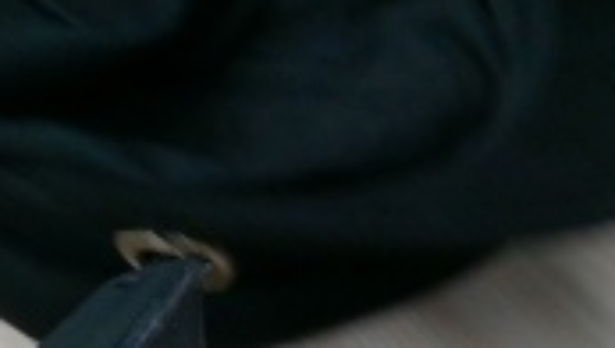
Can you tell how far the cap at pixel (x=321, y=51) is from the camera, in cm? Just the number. 22.2
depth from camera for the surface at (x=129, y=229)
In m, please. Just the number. 0.166
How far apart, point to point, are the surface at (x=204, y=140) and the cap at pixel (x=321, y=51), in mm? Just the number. 44
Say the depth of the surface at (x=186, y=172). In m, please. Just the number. 0.191
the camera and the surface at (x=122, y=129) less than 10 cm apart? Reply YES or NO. NO
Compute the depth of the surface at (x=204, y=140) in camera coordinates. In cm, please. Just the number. 20.4
